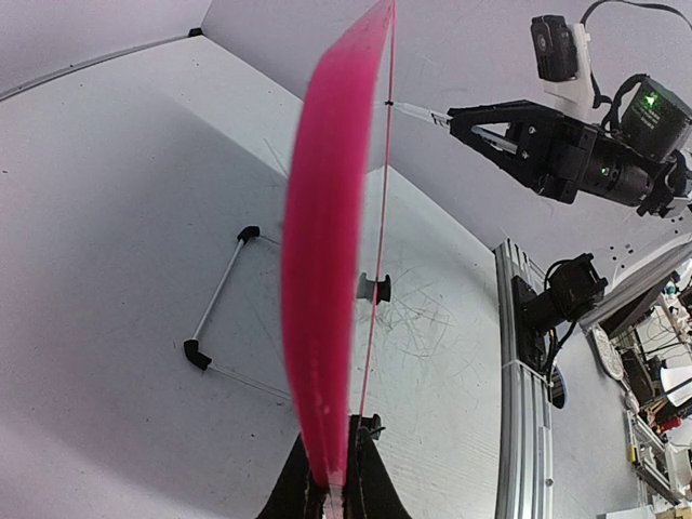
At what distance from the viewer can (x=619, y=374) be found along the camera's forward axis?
679mm

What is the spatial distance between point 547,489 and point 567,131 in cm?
42.2

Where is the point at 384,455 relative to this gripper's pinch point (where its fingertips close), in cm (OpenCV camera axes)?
(4.3, 13.1, 20.3)

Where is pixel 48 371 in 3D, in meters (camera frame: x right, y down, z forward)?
(-0.198, 0.081, 0.190)

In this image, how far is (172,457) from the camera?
0.683ft

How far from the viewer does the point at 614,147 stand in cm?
24.2

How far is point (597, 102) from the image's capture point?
0.759 ft

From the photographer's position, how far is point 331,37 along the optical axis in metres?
0.565

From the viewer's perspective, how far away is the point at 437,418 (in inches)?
13.97

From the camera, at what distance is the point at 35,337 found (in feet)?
0.641

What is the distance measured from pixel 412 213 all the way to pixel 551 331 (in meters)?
0.315

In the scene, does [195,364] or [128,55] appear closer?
[195,364]

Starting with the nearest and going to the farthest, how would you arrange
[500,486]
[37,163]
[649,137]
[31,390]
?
[31,390]
[649,137]
[37,163]
[500,486]

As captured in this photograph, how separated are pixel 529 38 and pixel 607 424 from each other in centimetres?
75.2

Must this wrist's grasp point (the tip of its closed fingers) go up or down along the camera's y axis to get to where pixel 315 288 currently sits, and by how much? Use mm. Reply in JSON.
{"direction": "up", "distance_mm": 47}

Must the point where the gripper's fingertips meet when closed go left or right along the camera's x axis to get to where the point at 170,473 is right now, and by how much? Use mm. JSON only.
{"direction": "left", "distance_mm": 113}

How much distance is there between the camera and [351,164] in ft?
0.148

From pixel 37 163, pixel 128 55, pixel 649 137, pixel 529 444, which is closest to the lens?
pixel 649 137

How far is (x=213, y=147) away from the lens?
416mm

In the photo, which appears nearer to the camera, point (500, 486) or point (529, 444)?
point (500, 486)

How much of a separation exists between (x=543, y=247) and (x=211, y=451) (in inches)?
27.69

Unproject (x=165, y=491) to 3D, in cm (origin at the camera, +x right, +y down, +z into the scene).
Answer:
(-11.3, 15.8, 19.1)

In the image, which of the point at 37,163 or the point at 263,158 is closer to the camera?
the point at 37,163

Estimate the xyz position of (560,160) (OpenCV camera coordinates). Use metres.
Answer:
(0.167, -0.069, 0.235)

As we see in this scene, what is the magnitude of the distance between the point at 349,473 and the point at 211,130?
44.8 centimetres

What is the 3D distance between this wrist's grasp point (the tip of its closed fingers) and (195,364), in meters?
0.201

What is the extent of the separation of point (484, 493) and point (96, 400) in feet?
1.263
